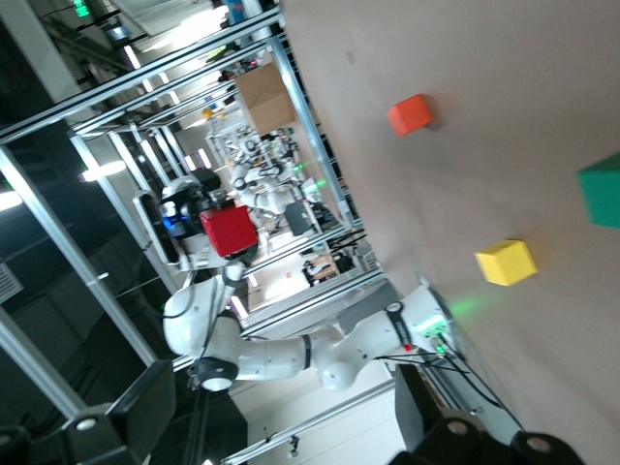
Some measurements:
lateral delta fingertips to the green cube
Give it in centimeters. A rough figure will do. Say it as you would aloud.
Right by twenty-three centimetres

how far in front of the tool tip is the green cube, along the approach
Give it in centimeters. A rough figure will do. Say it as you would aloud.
Thirteen centimetres

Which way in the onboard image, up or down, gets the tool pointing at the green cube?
Up

